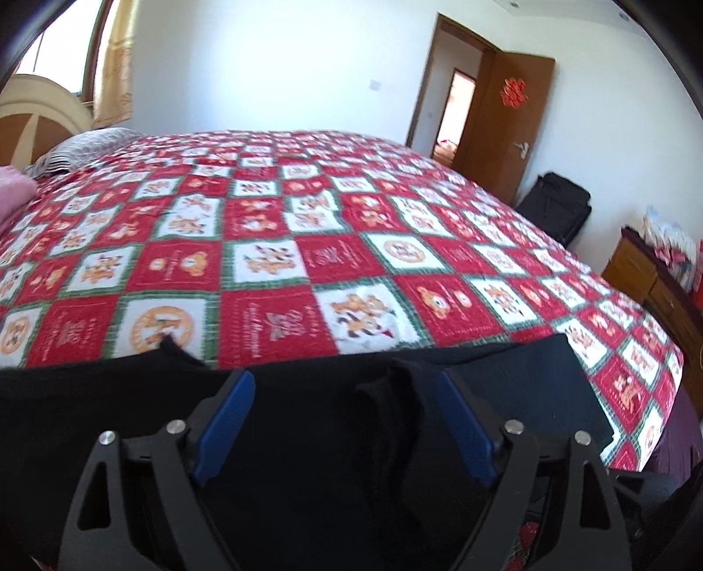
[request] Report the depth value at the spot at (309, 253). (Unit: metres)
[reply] 0.299
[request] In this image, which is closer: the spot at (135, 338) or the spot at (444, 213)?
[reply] spot at (135, 338)
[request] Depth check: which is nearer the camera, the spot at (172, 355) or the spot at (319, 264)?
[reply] spot at (172, 355)
